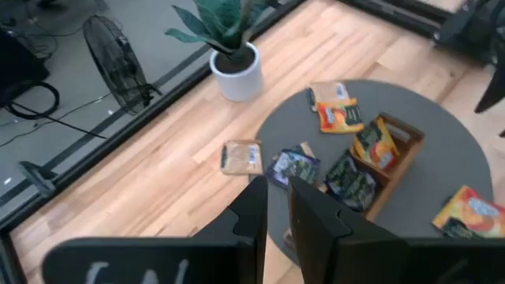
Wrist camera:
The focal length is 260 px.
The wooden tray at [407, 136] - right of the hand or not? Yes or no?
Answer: yes
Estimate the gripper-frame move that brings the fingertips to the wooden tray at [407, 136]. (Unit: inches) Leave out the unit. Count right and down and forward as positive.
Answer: 8.7, 2.6, 10.7
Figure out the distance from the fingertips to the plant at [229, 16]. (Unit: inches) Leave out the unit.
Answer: 14.5
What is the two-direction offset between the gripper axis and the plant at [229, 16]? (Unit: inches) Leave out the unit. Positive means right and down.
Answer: -2.0, -4.2
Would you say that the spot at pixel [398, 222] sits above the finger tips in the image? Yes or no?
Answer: no
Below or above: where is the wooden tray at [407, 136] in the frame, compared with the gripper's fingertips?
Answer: above
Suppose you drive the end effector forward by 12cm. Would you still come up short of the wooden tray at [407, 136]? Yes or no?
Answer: yes
